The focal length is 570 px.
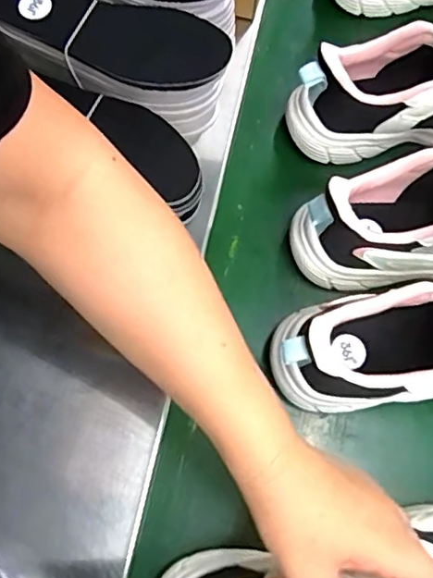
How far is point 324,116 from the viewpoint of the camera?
0.489m

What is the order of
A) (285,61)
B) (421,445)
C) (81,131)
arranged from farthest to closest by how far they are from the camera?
(285,61) → (421,445) → (81,131)

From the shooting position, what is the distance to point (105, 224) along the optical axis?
279 millimetres

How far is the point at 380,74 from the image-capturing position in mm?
528

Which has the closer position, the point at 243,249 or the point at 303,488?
the point at 303,488

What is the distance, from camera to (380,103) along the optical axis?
1.523ft

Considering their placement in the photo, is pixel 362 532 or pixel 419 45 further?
pixel 419 45

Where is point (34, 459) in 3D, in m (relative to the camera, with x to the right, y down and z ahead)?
(-0.137, 0.125, 0.437)

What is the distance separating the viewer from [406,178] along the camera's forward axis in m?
0.465

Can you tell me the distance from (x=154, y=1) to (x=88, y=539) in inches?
16.44

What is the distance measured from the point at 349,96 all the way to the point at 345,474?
0.299 m

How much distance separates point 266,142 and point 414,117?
138 millimetres

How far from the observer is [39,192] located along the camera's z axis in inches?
10.53

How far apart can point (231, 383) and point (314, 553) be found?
91 mm

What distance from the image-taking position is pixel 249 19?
548 mm

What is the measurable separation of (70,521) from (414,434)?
27.1 cm

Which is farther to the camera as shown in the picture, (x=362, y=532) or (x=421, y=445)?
(x=421, y=445)

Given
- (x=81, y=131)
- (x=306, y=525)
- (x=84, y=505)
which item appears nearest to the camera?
(x=81, y=131)

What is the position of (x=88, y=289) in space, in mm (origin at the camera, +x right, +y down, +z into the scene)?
(-66, -1, 290)

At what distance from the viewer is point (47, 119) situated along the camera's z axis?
262mm

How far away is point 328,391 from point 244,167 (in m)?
0.224

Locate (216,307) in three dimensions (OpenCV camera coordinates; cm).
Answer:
(-0.1, 0.9, 30.5)

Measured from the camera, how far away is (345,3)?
0.570m
